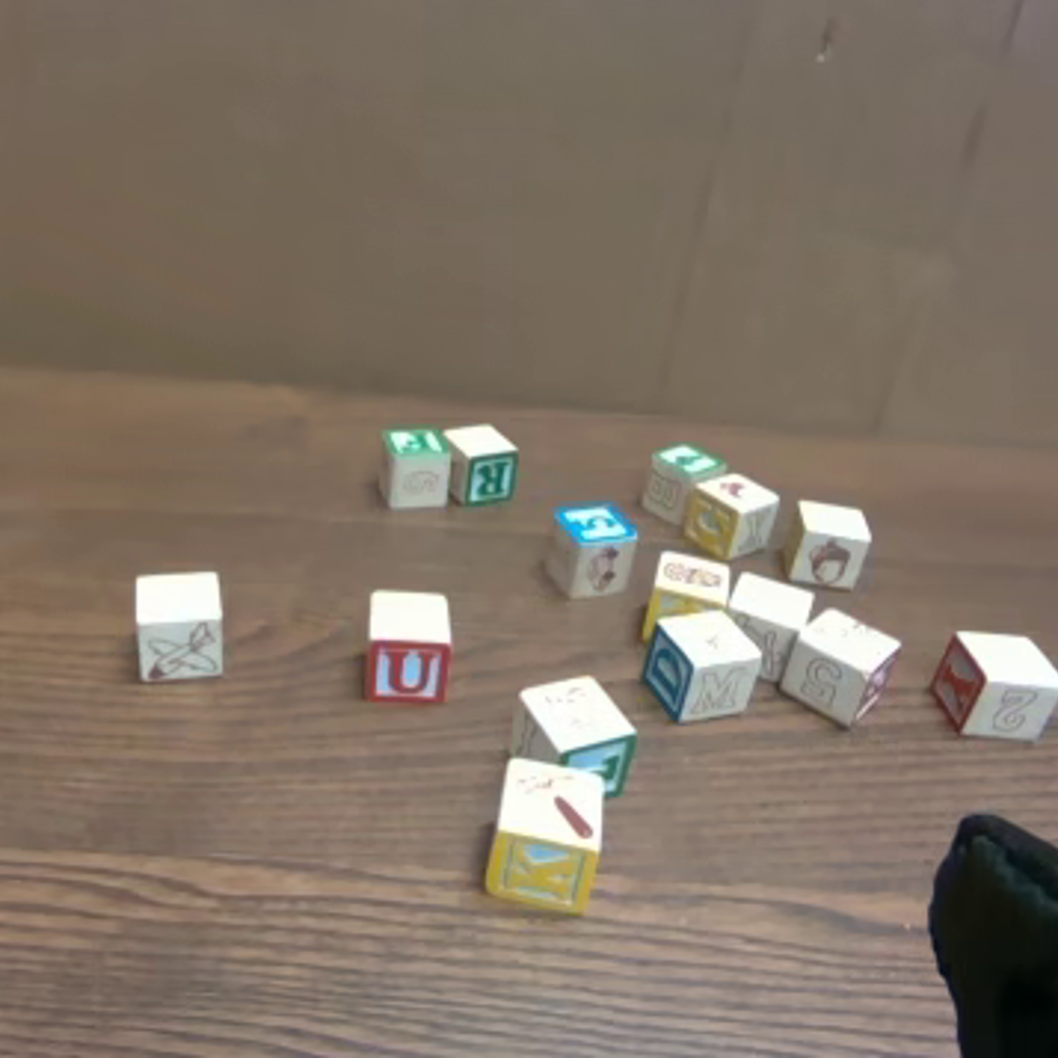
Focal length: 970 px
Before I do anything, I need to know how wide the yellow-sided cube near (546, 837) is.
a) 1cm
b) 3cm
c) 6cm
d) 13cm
b
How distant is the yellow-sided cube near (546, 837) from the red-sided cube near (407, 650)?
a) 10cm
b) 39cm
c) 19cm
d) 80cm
a
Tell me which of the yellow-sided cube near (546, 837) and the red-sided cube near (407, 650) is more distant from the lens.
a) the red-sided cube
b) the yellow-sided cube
a
